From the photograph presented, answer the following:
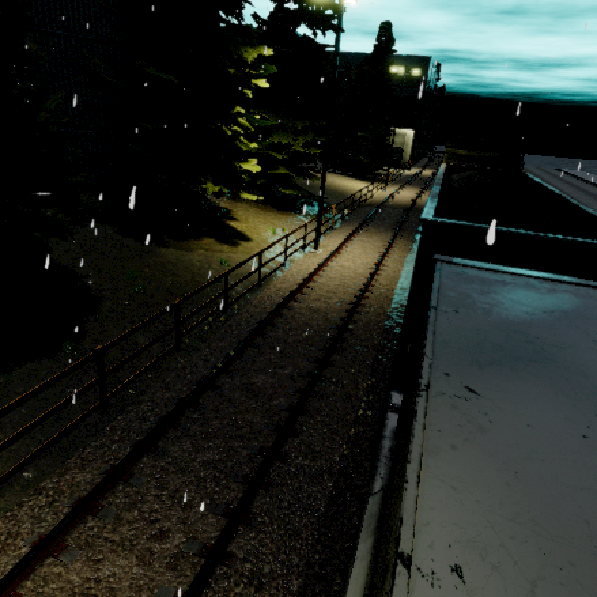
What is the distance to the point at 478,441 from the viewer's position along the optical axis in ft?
7.07

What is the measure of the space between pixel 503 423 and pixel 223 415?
6.94 meters

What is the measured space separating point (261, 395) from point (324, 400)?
1.35m

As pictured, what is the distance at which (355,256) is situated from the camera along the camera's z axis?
19650 millimetres

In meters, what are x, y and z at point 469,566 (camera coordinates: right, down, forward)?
(0.61, 0.95, 1.52)

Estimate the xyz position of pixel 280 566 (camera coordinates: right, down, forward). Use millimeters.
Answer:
(-242, 3619, 5764)

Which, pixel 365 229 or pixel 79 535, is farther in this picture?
pixel 365 229

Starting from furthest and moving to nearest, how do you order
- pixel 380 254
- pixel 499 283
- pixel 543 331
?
pixel 380 254
pixel 499 283
pixel 543 331

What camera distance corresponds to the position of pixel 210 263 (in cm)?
1538

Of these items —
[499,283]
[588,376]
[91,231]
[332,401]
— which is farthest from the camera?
[91,231]

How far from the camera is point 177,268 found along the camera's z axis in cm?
1437

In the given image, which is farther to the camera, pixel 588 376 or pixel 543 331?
pixel 543 331

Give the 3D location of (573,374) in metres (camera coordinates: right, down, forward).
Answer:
(1.82, 0.51, 2.87)

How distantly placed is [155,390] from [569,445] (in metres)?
8.43

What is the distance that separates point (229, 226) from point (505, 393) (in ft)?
58.9

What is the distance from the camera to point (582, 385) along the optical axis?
2746mm

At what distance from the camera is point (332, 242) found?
21.5 meters

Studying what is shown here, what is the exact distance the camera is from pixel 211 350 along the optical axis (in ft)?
36.0

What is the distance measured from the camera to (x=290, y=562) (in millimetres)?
5845

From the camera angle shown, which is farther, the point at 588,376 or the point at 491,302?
the point at 491,302

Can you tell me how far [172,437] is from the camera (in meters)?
7.83

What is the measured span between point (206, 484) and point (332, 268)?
11944mm

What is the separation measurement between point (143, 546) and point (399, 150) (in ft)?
211
